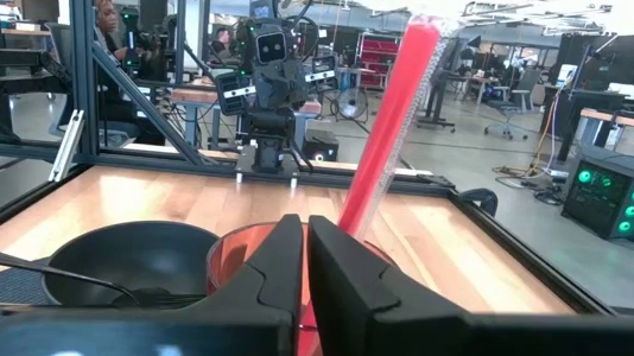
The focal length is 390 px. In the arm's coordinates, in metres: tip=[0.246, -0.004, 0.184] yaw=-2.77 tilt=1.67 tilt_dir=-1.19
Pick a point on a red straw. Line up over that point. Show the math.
Red straw: pixel (392, 118)
Where the gripper would land: below the picture
Error right in the picture: about 0.013 m
Error up in the picture: about -0.019 m, after correcting for the viewing angle (in raw pixels, the point is above the landing spot)
Picture right, in the arm's axes = (cos(yaw), sin(yaw)) = (cos(-2.77), sin(-2.77)) = (-0.932, -0.363)
Picture up, in the arm's axes = (-sin(yaw), cos(yaw)) = (0.363, -0.932)
Move = error right * picture right + error up * picture up = 0.013 * (-0.932, -0.363) + (-0.019) * (0.363, -0.932) = (-0.019, 0.013) m
New position = tip + move = (0.246, -0.004) + (-0.019, 0.013) = (0.227, 0.009) m
Length of the move = sqrt((-0.019)^2 + 0.013^2) = 0.023 m
Lined up already (within 0.02 m)? 0.023 >= 0.02, so no
